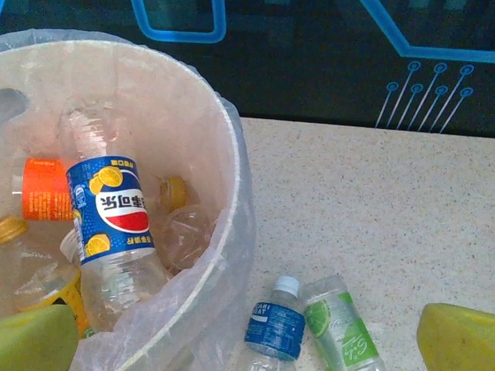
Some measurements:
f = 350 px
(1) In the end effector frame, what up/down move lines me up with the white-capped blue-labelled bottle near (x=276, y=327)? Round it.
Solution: Down by 22 cm
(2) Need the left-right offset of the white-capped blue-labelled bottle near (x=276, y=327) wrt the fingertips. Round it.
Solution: Right by 4 cm
